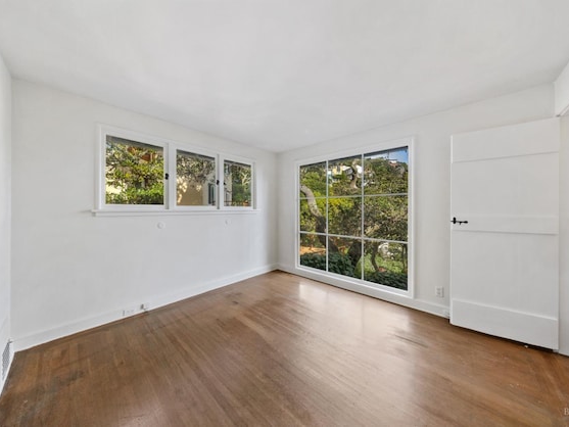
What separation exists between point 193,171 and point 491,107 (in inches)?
146

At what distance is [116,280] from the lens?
245 centimetres

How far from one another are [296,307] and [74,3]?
329cm

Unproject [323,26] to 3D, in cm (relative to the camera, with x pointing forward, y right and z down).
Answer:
(143, 24, -120)

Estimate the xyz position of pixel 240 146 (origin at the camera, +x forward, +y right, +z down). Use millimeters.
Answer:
(3921, -813, -1200)

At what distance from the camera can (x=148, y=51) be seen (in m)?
1.60

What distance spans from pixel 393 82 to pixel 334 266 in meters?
2.86

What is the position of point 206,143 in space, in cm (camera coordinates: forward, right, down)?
(338, -123, -109)

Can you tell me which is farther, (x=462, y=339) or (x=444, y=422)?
(x=462, y=339)

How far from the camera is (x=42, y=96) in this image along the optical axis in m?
1.98

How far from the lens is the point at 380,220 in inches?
135

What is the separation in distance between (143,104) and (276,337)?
2937 mm

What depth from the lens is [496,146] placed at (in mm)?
2372

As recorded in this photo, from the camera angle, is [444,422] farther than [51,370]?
No

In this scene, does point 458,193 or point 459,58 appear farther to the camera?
point 458,193

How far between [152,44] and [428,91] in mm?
2510

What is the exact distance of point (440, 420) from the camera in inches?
55.2

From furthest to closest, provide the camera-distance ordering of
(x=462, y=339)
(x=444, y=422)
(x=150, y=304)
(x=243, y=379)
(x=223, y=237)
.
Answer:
(x=223, y=237)
(x=150, y=304)
(x=462, y=339)
(x=243, y=379)
(x=444, y=422)

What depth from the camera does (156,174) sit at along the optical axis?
9.25ft

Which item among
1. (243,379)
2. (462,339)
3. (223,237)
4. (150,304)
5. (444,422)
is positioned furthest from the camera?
(223,237)

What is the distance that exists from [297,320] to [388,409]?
1237 mm

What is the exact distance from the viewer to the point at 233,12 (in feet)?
4.29

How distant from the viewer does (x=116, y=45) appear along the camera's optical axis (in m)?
1.53
